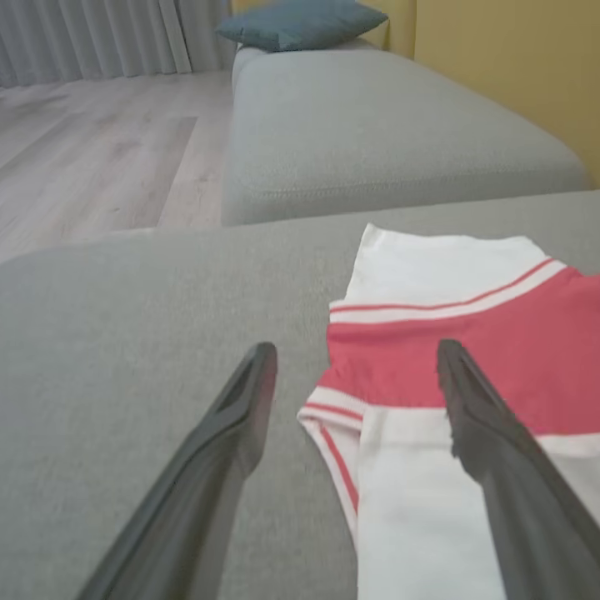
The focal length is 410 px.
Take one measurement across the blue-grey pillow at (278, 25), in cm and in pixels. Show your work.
Physical span ~ 60.9 cm
Opposite edges: (219, 25), (377, 25)
Span in pixels = 377 - 219 = 158 px
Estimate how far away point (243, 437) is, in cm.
7.8
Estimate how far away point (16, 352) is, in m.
0.253
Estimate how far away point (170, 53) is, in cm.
300.0
